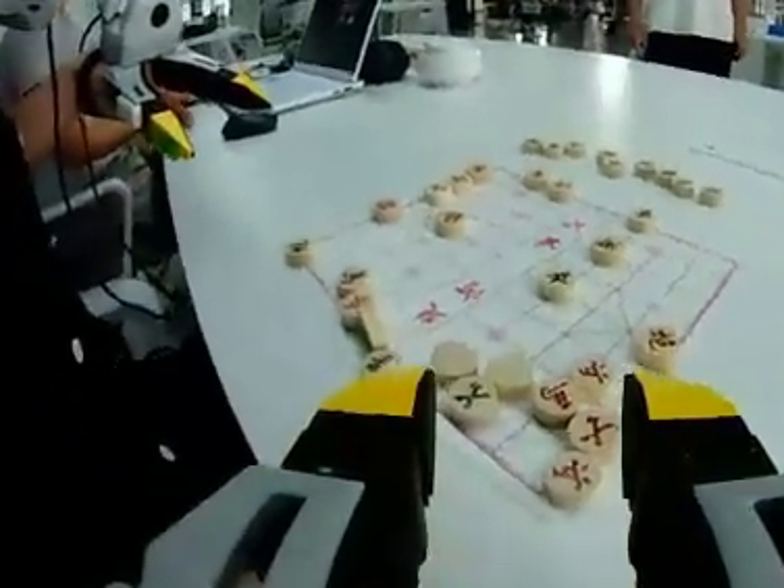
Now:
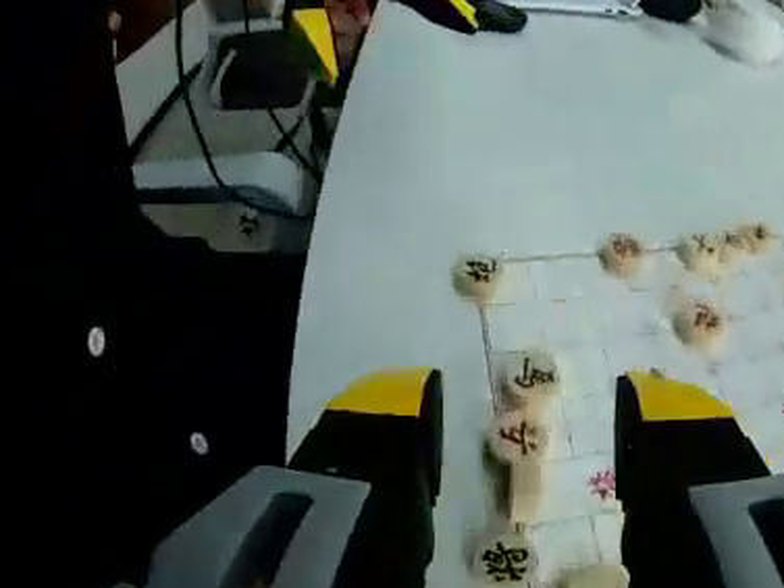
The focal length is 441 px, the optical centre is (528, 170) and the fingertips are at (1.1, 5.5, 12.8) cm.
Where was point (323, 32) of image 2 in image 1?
[175, 125]
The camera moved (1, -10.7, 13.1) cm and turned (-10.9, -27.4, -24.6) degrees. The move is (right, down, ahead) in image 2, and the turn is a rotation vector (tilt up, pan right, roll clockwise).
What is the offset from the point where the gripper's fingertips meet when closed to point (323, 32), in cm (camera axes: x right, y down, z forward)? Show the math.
Same point in image 1: (175, 125)
Lens distortion: too large to triangulate
Depth ≈ 20.6 cm
Right of the camera ≈ -10.8 cm
Down from the camera ≈ -7.3 cm
From the fingertips = (right, down, depth) - fingertips = (-10.8, -7.3, 20.6) - (1.1, 5.5, 12.8) = (-11.9, -12.8, 7.8) cm
Would the fingertips close on that exact spot? no
